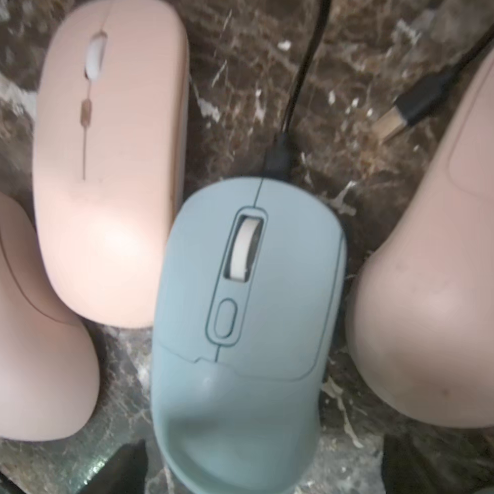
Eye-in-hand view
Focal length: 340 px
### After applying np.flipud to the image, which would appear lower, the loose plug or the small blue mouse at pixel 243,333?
the loose plug

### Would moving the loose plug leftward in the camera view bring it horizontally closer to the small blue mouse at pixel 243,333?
yes

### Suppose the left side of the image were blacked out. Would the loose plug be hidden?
no

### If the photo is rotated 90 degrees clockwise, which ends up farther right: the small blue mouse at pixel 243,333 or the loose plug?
the loose plug

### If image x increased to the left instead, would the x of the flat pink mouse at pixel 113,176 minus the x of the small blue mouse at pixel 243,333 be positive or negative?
positive

